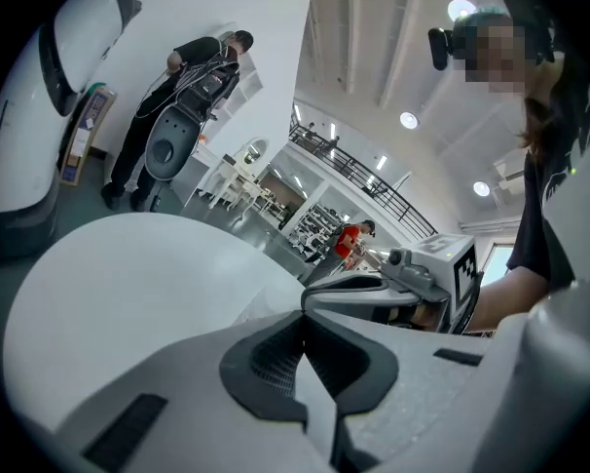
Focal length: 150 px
Under 6.3 m from the camera, the surface at (343, 177)?
a: Yes b: No

a

Distance from the surface at (221, 161) to the surface at (175, 268)?
a: 2.77 m b: 1.85 m c: 0.82 m d: 1.23 m

a

in the picture how much farther away the surface at (379, 111) is than the surface at (175, 268)
a: 9.89 m b: 6.35 m c: 4.08 m d: 2.62 m

c

Checking: how far is the surface at (350, 288) from my camera right now?
a: 0.25 m b: 0.16 m

b

Please tell me the depth of the surface at (300, 233) as seen from the camera.
a: 5.07 m b: 10.32 m

a

Please report the distance between the lens and the surface at (325, 152).
a: 15.46 m b: 5.22 m c: 8.98 m

b

depth of the surface at (221, 161)
a: 2.30 m b: 0.60 m c: 1.47 m d: 0.94 m

a

